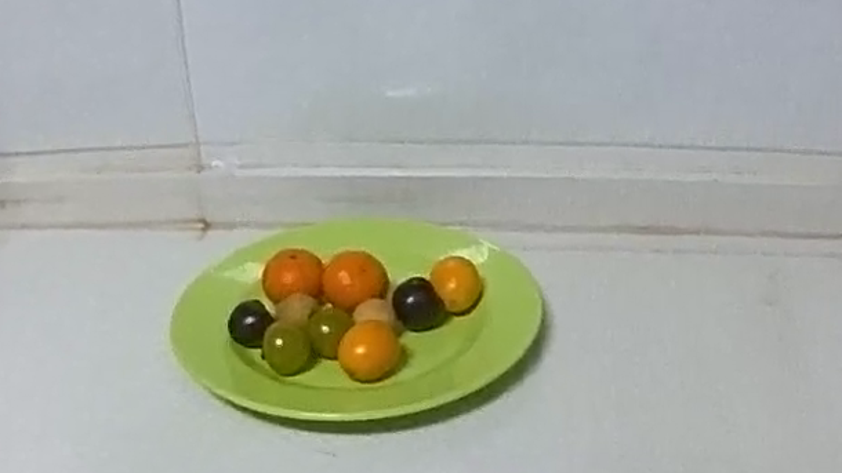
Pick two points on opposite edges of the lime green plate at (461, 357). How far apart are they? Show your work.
True size ~ 21.3 cm
Opposite edges: (171, 321), (541, 321)
Size in pixels = 541 - 171 = 370 px
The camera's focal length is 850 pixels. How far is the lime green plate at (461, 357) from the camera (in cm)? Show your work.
Distance = focal length * true size / size in pixels = 850 * 21.3 / 370 = 48.9 cm
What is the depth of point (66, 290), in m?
0.565
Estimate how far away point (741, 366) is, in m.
0.448
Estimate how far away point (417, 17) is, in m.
0.556
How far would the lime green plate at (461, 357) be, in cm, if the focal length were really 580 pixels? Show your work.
Distance = focal length * true size / size in pixels = 580 * 21.3 / 370 = 33.4 cm
